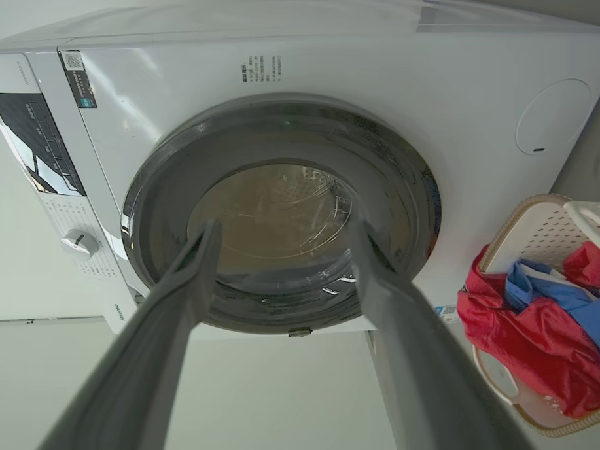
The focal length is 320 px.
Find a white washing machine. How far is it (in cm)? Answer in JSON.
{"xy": [278, 117], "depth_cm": 37.0}
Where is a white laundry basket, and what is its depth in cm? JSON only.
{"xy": [551, 223], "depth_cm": 45.7}
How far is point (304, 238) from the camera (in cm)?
61.4
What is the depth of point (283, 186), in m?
0.54
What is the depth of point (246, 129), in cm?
37.9
